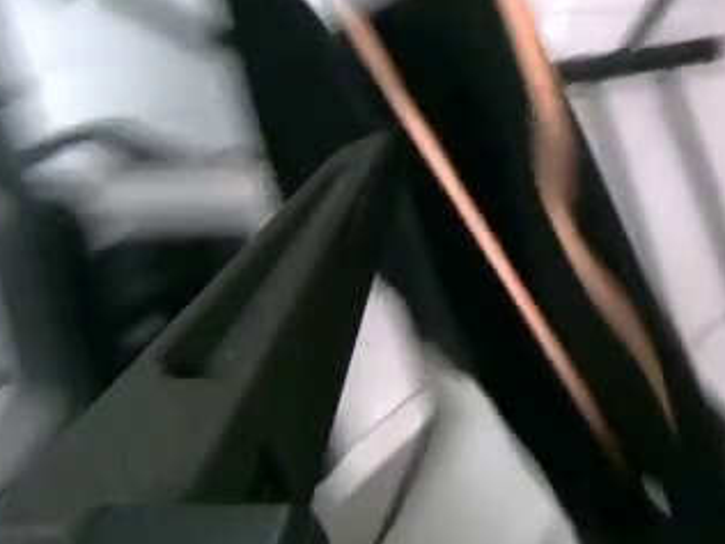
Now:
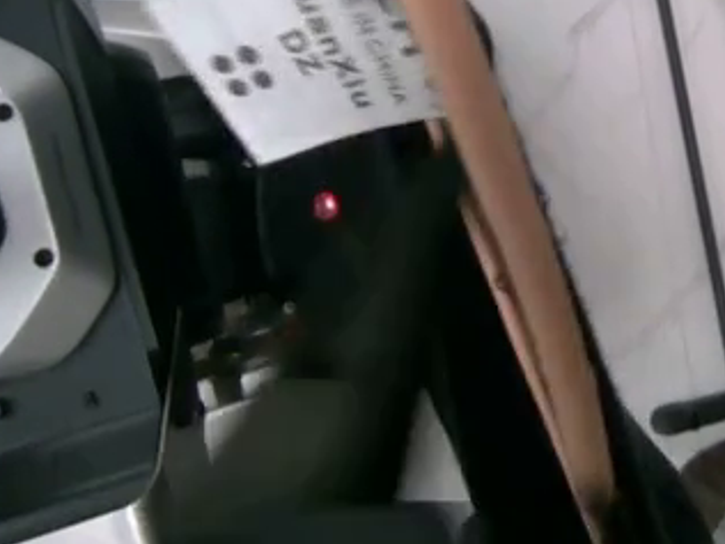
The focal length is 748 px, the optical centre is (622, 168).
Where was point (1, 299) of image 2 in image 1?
out of view
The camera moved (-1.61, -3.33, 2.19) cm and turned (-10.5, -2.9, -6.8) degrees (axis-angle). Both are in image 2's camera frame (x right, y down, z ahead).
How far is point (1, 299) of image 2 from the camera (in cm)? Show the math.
In image 1: out of view, so can't triangulate
Depth ≈ 29.8 cm
